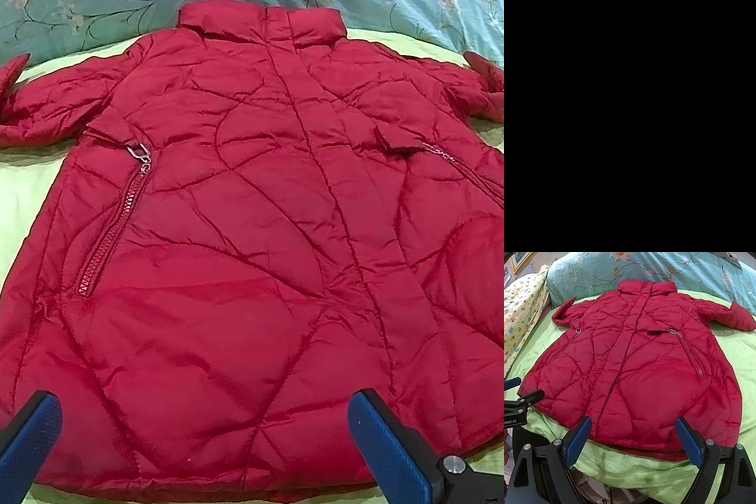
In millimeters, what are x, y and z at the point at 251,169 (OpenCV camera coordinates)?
(0, -69, 278)

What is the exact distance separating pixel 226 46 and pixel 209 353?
436mm

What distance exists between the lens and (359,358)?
177 mm

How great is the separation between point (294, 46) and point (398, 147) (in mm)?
264

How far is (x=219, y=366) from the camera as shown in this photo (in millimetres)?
162

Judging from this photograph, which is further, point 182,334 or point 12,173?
point 12,173

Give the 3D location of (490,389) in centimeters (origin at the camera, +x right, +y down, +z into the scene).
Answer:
(15.1, 7.6, 15.8)

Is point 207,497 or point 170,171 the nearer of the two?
point 207,497

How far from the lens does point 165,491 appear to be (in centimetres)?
13.9

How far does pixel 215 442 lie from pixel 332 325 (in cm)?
9.3

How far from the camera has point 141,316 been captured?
0.177m

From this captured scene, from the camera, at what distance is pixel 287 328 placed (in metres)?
0.186

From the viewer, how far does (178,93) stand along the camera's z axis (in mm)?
342

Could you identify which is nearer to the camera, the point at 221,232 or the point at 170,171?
the point at 221,232

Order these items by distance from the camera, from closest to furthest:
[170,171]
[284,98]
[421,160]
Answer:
[170,171], [421,160], [284,98]

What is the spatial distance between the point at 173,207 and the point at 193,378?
138mm

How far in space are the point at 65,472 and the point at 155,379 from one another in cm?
6.9

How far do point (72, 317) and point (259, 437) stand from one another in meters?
0.126

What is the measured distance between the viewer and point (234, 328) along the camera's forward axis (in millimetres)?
179

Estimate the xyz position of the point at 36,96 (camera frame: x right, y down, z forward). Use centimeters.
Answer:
(-26.8, -21.6, 34.5)

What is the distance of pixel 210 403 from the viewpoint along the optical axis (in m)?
0.151

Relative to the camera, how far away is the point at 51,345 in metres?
0.157

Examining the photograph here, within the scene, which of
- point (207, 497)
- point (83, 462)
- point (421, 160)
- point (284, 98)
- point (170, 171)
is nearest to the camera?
point (83, 462)
